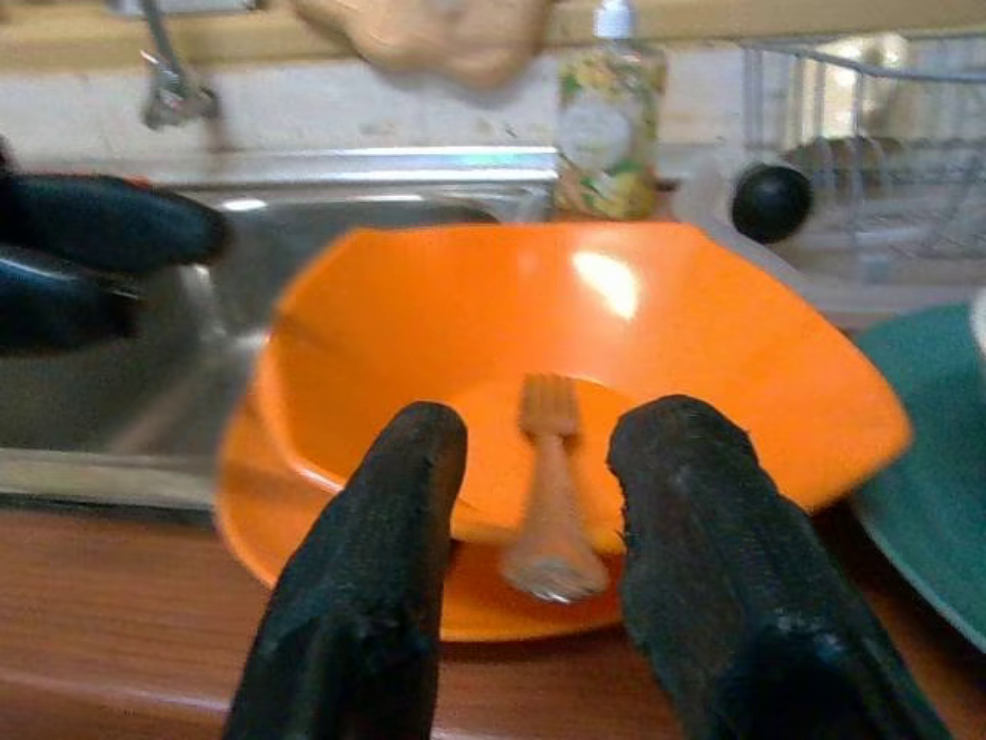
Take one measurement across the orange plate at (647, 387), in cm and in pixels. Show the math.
Actual size ≈ 17.9 cm
Edges: (259, 387), (889, 387)
Size in pixels = 889 - 259 = 630 px
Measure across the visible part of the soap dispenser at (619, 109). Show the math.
Actual size ≈ 7.2 cm
Edges: (562, 105), (657, 113)
Size in pixels = √((657 - 562)² + (113 - 105)²) = 95 px
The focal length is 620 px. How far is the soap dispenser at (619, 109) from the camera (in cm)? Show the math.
Depth = focal length · actual size / size in pixels = 620 · 7.2 / 95 = 47.0 cm
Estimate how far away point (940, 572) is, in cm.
16.5
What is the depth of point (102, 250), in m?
0.186
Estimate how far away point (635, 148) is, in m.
0.465
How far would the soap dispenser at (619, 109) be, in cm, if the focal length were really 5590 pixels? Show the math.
Depth = focal length · actual size / size in pixels = 5590 · 7.2 / 95 = 423.7 cm
